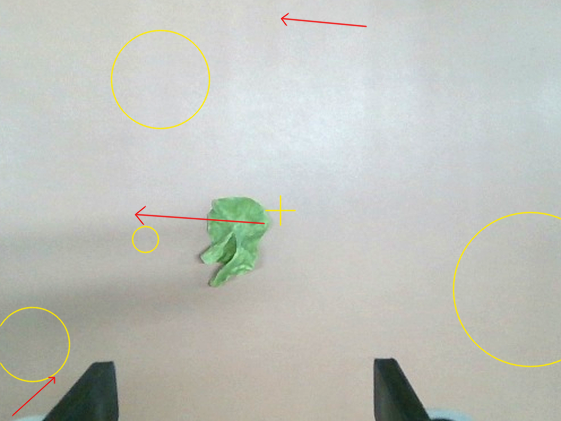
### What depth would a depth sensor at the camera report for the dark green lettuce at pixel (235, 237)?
Around 62.9 cm.

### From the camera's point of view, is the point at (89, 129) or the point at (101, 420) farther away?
The point at (89, 129).

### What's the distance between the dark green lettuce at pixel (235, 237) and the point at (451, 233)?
Around 33.4 cm.

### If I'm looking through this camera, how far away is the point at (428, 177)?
Around 66.5 cm.

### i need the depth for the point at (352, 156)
Around 65.0 cm.

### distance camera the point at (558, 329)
Around 72.3 cm.

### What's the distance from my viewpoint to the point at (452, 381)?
Around 71.1 cm.

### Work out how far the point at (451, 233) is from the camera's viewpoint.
Around 68.1 cm.

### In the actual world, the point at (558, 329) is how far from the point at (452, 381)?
Around 19.7 cm.

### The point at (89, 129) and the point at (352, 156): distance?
Around 37.6 cm.

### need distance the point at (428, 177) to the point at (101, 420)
Around 60.9 cm.

